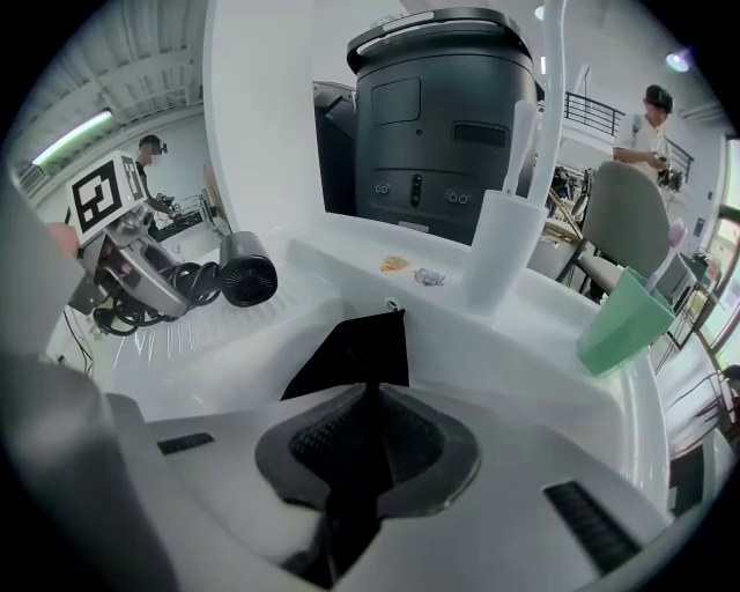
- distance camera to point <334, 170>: 22.9 inches
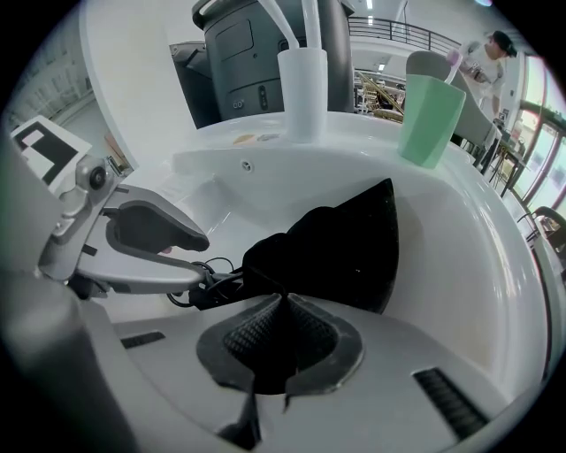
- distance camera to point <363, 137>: 6.0 inches
